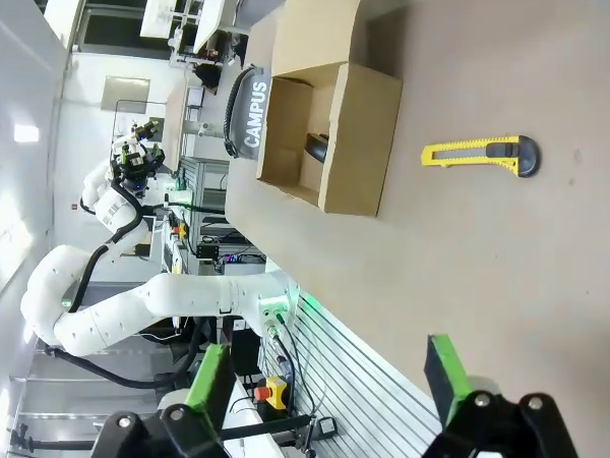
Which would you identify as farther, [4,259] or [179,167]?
[4,259]

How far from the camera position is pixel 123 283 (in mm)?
5355

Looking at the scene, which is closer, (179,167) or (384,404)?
(384,404)

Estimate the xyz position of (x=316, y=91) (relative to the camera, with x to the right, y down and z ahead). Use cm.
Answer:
(2.0, -24.8, 62.9)

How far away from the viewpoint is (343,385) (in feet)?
2.499

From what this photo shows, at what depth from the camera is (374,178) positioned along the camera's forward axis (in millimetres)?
460

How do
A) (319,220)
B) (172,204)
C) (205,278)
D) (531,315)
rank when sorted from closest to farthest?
1. (531,315)
2. (319,220)
3. (205,278)
4. (172,204)

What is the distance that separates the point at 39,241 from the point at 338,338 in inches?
212.73

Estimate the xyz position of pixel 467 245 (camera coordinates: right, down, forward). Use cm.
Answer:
(16.5, 1.6, 34.9)

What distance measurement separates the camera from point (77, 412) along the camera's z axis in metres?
3.020

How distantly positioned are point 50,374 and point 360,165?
4720 mm

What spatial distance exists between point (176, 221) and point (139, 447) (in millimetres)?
2611

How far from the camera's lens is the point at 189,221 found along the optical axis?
2263mm

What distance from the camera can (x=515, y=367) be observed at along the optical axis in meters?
0.285

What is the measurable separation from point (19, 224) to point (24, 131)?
3.645 ft

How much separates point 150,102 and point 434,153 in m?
6.070

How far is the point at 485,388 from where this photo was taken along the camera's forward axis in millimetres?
100

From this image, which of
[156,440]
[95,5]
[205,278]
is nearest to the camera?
[156,440]

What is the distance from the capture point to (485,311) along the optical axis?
0.324 metres

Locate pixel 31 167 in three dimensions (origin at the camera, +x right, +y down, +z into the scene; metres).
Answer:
(-3.565, -0.835, 3.796)

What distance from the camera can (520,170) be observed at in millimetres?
286

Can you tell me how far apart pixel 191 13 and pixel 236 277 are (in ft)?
14.170

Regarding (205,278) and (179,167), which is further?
(179,167)
